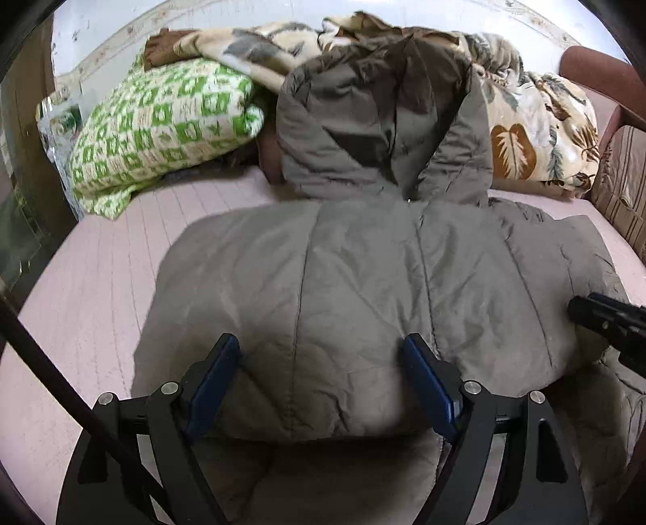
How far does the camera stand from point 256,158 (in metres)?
0.465

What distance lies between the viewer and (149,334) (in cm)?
13.1

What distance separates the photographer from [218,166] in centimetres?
43.1

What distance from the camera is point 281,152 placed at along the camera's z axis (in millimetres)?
286

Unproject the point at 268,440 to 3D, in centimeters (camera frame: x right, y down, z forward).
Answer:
(-2.3, 7.4, 8.8)

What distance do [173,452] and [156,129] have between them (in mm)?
420

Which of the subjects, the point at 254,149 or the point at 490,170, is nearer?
the point at 490,170

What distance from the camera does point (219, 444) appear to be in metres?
0.102

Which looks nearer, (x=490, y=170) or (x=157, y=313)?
(x=157, y=313)

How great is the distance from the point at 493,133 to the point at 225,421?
0.523 m

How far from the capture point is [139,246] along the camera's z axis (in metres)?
0.295

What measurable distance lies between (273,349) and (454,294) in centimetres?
9.7

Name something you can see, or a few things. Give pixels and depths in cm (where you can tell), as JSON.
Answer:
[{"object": "green-and-white checked blanket", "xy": [162, 125], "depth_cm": 27.7}, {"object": "large grey-brown padded hooded jacket", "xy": [363, 275], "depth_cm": 13.5}, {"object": "pink bed", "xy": [101, 283]}, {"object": "dark pole", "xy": [58, 378]}]

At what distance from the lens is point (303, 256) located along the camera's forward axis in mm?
149

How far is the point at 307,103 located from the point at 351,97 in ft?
0.183

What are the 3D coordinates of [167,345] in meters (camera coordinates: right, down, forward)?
(-0.091, 0.045, 0.122)

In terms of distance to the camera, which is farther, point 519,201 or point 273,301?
point 519,201

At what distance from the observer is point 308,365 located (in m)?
0.103
